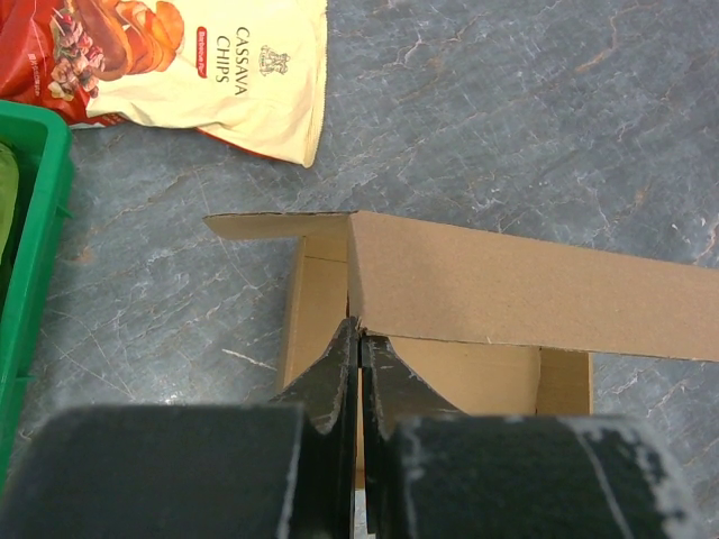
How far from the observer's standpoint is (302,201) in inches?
15.96

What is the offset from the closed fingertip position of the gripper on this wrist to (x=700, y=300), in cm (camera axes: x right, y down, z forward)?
(13.3, -0.8, 2.1)

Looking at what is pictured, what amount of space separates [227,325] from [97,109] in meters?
0.19

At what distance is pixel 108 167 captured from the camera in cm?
36.7

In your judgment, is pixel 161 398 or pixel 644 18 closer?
pixel 161 398

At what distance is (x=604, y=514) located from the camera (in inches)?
1.16

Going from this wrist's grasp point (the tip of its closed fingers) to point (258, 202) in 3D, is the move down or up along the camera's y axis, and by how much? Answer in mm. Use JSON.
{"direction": "up", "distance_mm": 80}

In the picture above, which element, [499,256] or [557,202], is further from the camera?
[557,202]

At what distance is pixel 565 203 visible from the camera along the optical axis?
0.48 metres

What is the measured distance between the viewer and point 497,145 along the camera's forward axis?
472 mm

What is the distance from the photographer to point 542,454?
3.2 cm

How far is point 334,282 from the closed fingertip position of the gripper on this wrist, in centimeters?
22.8

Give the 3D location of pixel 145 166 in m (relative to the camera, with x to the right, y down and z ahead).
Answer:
(-0.189, -0.089, 0.375)

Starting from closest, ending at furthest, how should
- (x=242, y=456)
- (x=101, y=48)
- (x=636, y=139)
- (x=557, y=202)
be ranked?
1. (x=242, y=456)
2. (x=101, y=48)
3. (x=557, y=202)
4. (x=636, y=139)

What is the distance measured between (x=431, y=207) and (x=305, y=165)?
13.6 cm

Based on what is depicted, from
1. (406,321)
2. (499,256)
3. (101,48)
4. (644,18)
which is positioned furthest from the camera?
(644,18)

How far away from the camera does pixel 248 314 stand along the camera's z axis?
1.231 feet

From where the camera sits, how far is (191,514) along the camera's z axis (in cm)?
2.9

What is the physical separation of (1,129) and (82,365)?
0.18m

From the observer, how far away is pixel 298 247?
348mm

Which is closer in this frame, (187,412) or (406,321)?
(187,412)

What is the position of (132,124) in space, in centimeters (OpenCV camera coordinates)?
(-20.3, -12.7, 37.8)

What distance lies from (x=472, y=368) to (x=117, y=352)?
30.2 centimetres

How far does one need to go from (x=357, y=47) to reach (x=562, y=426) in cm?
48.2

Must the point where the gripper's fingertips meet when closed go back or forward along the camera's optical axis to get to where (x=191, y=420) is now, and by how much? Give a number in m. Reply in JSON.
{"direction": "back", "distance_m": 0.116}

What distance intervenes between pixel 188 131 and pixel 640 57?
0.55m

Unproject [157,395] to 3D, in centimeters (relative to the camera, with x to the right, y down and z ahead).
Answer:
(-16.5, 9.9, 34.6)
